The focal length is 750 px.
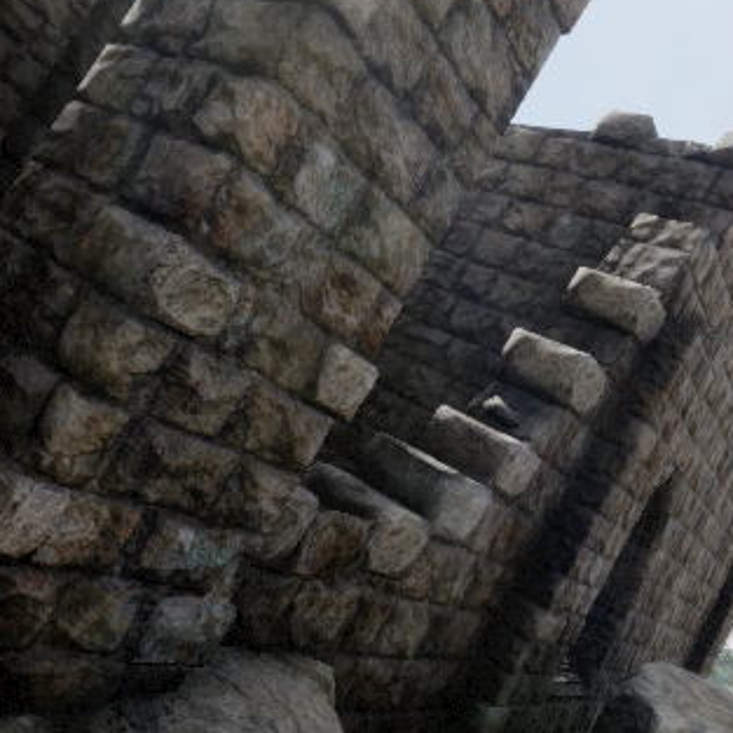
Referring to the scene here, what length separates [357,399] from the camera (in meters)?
3.68

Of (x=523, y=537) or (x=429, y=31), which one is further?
(x=523, y=537)

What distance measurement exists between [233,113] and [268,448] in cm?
145

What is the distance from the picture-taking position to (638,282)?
23.1 ft

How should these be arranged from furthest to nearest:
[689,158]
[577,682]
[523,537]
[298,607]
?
[577,682], [689,158], [523,537], [298,607]

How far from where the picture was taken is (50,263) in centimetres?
313

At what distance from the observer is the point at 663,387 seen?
6.95 meters

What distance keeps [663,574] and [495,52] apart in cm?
956

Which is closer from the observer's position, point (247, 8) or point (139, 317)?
point (139, 317)

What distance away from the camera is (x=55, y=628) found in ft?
9.87

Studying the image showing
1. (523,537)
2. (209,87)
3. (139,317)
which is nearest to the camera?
(139,317)

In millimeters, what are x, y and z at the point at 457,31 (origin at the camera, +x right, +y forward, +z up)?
(422, 3324, 1505)

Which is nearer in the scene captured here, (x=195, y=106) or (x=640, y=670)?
(x=195, y=106)

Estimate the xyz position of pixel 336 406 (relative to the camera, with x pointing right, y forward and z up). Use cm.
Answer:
(-13, 359, -19)

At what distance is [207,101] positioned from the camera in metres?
2.98

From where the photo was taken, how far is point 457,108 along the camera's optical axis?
138 inches

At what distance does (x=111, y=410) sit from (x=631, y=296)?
5.20 meters

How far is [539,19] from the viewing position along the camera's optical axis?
3678mm

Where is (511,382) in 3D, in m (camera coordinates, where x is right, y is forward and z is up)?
(1.31, 6.56, -0.14)

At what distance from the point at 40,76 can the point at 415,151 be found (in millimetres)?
5006

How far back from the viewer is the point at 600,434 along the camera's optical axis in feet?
23.1

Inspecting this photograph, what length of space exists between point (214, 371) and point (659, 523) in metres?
8.65

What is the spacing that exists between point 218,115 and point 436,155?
1086 mm
